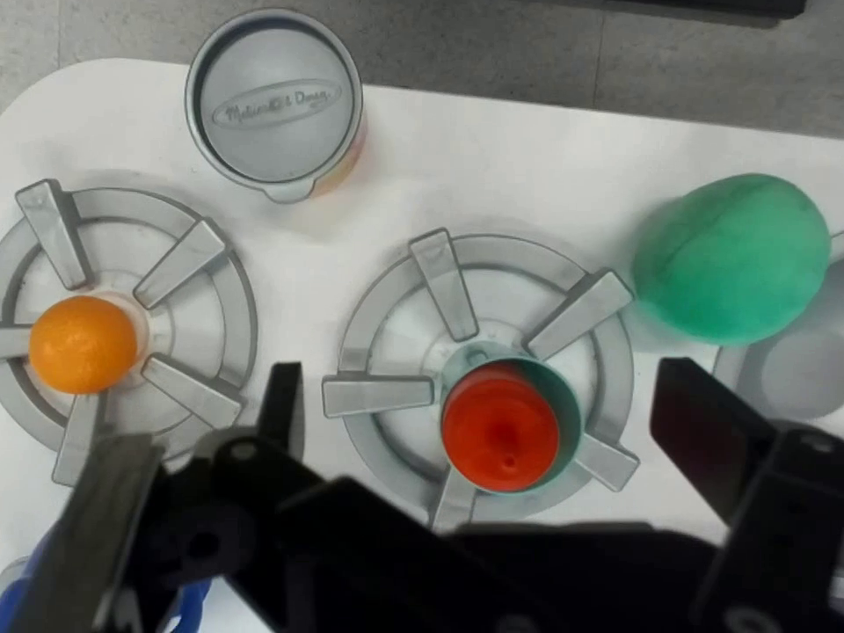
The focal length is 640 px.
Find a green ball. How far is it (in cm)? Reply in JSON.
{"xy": [735, 259], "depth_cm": 23.6}
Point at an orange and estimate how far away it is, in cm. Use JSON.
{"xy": [83, 343], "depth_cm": 26.7}
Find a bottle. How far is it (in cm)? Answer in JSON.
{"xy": [502, 432], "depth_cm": 20.3}
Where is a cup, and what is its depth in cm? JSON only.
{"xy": [567, 408], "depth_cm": 21.6}
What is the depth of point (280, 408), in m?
0.130
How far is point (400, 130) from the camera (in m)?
0.299
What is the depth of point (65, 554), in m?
0.088
